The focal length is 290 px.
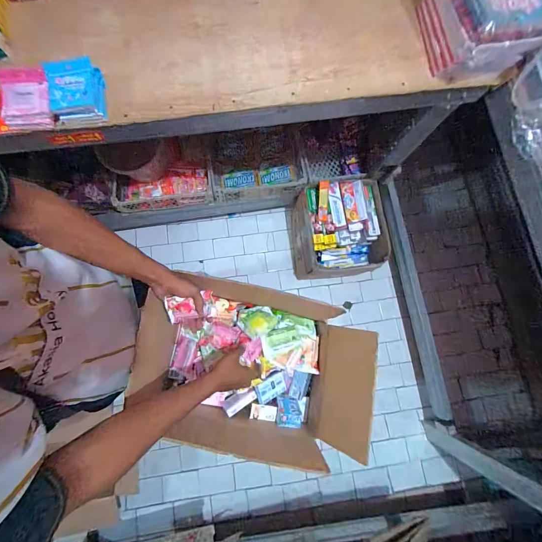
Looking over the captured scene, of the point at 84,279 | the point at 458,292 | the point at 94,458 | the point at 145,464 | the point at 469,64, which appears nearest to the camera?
the point at 94,458

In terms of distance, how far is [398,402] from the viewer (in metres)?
1.375

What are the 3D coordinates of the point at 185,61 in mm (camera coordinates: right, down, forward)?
(-203, -494, 644)

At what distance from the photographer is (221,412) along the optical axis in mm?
731

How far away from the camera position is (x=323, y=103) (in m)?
0.681

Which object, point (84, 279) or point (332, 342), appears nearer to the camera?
point (84, 279)

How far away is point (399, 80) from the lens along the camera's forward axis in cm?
71.5

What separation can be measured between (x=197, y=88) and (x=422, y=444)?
156.2 cm

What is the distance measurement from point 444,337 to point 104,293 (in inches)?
59.30

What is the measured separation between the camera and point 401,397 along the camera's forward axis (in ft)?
4.521

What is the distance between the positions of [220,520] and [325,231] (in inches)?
47.38

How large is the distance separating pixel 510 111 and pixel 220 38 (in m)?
0.707

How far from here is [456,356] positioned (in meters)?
1.440

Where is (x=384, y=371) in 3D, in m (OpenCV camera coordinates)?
(0.495, 0.441, 1.382)

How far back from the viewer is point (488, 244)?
1.385m

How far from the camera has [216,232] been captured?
4.593ft

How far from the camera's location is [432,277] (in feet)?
5.031

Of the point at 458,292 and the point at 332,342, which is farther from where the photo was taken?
the point at 458,292

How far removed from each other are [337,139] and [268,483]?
4.856ft

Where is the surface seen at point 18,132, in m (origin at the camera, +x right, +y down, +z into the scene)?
(-0.555, -0.305, 0.581)

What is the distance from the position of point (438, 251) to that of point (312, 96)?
1152 mm

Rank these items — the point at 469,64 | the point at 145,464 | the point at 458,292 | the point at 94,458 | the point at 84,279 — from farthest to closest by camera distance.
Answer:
the point at 458,292 > the point at 145,464 > the point at 469,64 > the point at 84,279 > the point at 94,458
